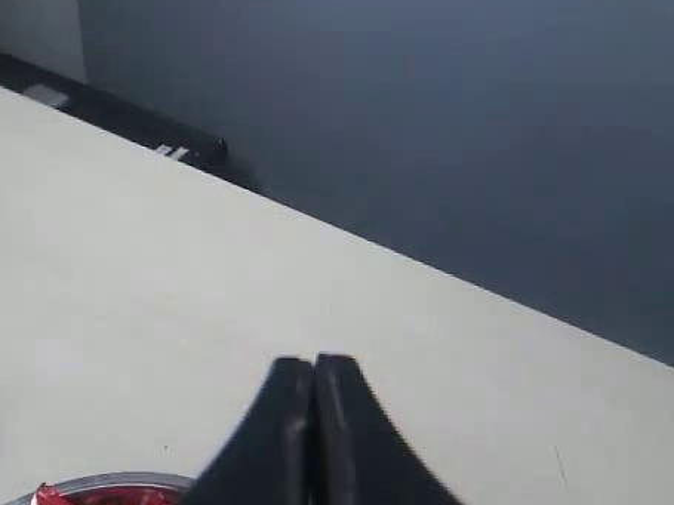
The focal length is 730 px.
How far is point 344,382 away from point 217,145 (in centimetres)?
101.1

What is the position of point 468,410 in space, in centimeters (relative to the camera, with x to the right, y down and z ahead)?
(9.1, 10.9, 51.5)

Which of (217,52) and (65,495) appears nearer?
(65,495)

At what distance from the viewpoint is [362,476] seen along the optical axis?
3.23 inches

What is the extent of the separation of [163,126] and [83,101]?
15.0cm

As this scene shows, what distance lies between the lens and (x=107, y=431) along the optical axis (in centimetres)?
46.8

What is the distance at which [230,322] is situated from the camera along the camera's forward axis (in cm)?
55.4

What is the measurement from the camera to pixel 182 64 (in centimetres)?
105.5

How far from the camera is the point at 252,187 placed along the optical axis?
43.81 inches

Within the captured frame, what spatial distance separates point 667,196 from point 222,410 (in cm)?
52.8

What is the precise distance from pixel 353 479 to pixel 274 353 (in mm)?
458

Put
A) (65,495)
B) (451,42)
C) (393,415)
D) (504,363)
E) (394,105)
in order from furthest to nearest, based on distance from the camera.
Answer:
1. (394,105)
2. (451,42)
3. (504,363)
4. (393,415)
5. (65,495)

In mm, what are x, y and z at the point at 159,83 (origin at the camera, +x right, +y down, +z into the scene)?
(-273, -260, 1105)

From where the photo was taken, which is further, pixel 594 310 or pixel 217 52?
pixel 217 52

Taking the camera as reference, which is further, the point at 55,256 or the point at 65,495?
the point at 55,256

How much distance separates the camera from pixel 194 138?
109.3cm

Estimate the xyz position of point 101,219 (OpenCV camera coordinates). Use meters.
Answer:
(-0.204, -0.028, 0.628)

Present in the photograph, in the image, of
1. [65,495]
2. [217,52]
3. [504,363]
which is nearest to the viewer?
[65,495]

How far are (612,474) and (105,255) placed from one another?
15.98 inches

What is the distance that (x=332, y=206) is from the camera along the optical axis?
104.1cm

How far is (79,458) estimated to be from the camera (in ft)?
1.48

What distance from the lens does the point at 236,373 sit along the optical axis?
0.52m

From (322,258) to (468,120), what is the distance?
0.32 meters
